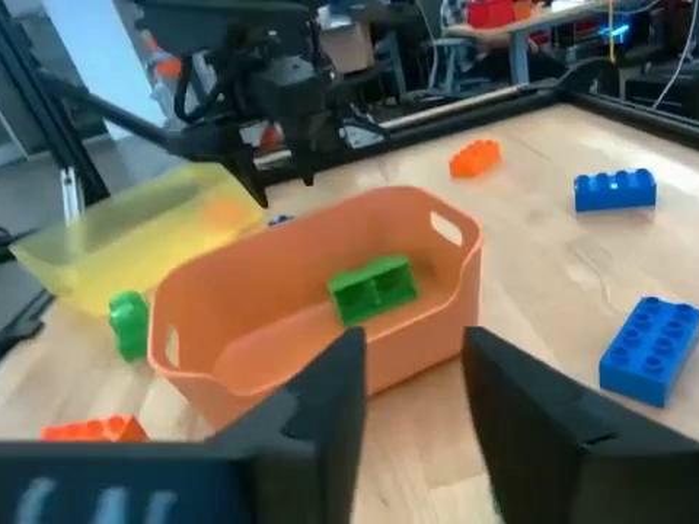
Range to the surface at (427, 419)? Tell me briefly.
Around 265 millimeters.

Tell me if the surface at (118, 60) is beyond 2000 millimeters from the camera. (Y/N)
Y

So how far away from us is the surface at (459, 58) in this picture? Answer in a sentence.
The depth is 3404 millimeters.

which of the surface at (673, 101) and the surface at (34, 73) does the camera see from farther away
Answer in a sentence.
It's the surface at (673, 101).

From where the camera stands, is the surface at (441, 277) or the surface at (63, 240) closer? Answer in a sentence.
The surface at (441, 277) is closest.

